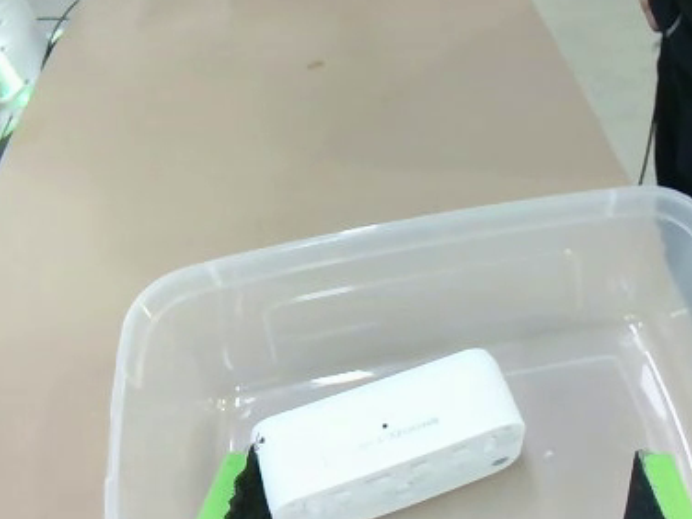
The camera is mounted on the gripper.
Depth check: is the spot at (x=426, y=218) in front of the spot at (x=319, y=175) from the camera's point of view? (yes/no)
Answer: Yes
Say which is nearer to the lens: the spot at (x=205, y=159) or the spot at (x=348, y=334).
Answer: Between the spot at (x=205, y=159) and the spot at (x=348, y=334), the one more in the foreground is the spot at (x=348, y=334).
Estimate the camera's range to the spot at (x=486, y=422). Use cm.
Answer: Seen from the camera, the spot at (x=486, y=422) lies at a depth of 31.2 cm.
